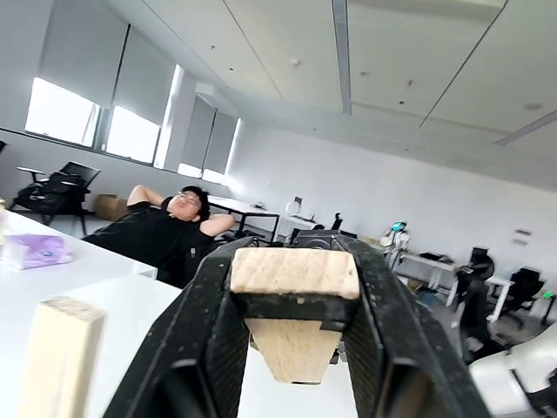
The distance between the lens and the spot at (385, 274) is 2.6 in.
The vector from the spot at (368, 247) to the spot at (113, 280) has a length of 32.2 in.
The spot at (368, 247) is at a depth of 3.0 in.
